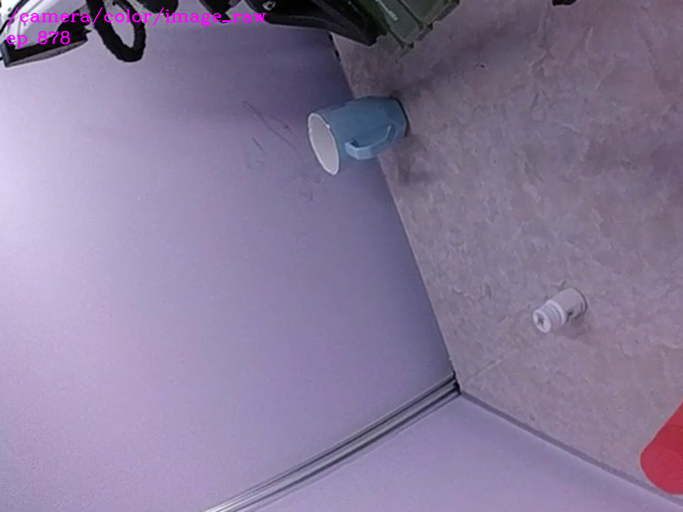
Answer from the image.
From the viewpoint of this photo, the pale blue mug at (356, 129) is 55.7cm away.
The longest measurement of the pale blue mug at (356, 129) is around 12.9cm.
